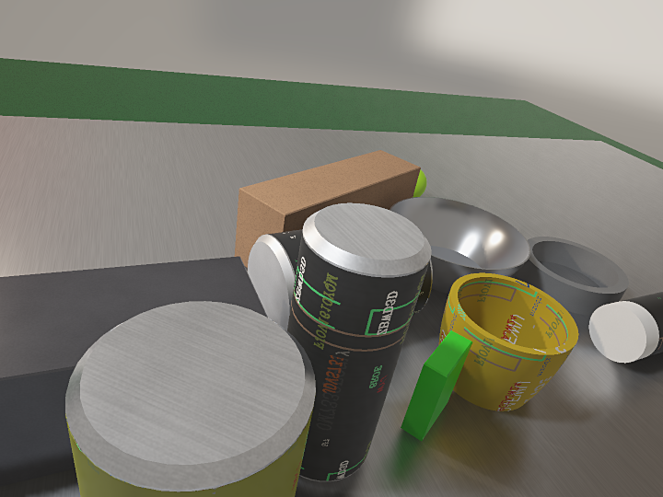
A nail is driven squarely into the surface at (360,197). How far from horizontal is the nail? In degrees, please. 0 deg
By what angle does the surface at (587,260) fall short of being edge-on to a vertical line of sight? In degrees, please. 0 deg
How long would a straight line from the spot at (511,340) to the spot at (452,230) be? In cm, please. 14.8 centimeters
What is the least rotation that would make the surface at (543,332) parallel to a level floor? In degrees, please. 84 deg
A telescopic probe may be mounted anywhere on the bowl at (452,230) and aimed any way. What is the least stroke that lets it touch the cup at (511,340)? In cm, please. 2.2 centimeters
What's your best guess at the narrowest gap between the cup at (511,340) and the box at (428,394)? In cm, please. 0.5 centimeters
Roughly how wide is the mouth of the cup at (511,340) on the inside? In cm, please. 7.0 centimeters
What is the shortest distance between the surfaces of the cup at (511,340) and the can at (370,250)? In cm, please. 6.4 centimeters
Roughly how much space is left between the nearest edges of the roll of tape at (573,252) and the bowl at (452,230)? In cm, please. 1.9 centimeters
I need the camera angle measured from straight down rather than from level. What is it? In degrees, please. 59 deg
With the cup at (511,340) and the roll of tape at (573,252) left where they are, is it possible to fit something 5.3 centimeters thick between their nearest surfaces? Yes
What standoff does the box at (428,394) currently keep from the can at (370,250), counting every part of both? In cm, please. 2.2 centimeters
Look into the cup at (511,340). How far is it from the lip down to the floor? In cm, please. 5.3 centimeters
